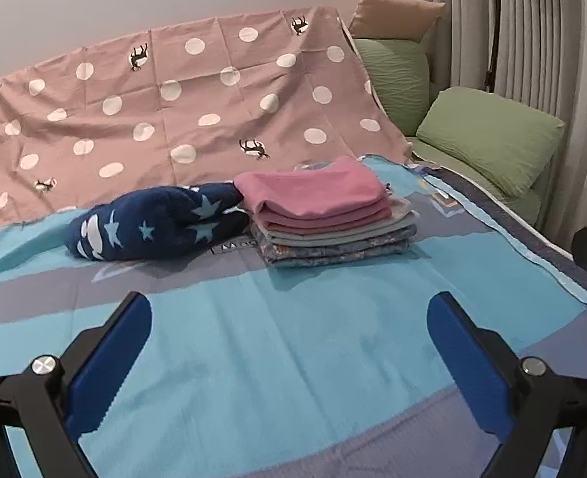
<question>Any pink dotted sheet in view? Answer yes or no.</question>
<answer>yes</answer>
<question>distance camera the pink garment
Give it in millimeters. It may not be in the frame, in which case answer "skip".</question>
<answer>The depth is 493 mm.</answer>
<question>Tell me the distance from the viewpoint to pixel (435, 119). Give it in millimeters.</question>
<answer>1152 mm, roughly.</answer>
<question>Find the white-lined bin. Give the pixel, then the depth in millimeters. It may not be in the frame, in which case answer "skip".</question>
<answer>skip</answer>
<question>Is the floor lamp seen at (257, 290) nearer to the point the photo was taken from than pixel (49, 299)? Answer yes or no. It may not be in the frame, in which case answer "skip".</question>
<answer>skip</answer>
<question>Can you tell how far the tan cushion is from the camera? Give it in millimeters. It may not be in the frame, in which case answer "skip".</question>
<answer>Estimated at 1101 mm.</answer>
